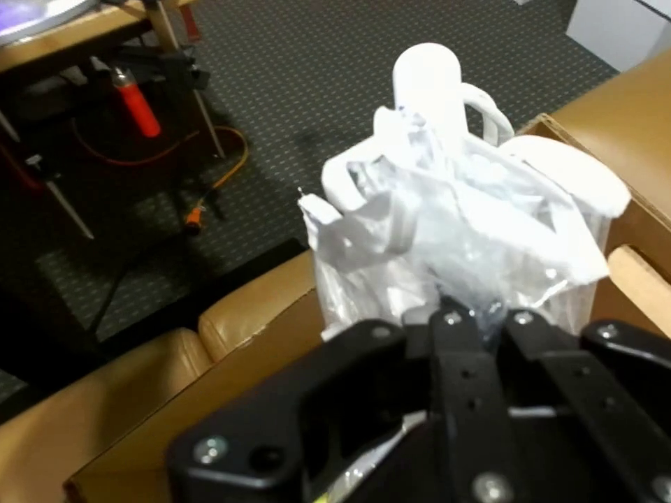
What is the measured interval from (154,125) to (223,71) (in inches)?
39.95

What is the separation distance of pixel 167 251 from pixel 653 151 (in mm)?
1010

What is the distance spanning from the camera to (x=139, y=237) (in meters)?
1.26

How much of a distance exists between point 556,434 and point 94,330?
3.903ft

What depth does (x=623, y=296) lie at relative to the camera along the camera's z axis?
14.45 inches

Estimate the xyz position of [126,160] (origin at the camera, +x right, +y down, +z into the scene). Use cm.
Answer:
(-54.6, -23.9, 138.6)

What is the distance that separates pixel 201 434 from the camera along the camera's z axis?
0.09m

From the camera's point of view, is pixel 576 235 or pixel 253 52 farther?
pixel 253 52

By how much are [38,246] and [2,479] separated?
32.53 inches

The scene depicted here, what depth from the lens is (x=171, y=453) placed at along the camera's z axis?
0.280ft

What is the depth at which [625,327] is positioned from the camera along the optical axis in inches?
4.64

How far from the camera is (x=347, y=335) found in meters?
0.12

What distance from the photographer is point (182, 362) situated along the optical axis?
2.037 ft

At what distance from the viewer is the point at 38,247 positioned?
4.132ft

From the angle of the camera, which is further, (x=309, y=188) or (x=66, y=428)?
(x=309, y=188)

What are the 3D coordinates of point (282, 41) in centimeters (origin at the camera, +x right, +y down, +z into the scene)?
(-16.6, -66.0, 162.7)

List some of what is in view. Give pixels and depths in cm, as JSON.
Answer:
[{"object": "umbrella", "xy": [437, 223], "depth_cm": 14.8}]

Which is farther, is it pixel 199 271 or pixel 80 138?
pixel 80 138
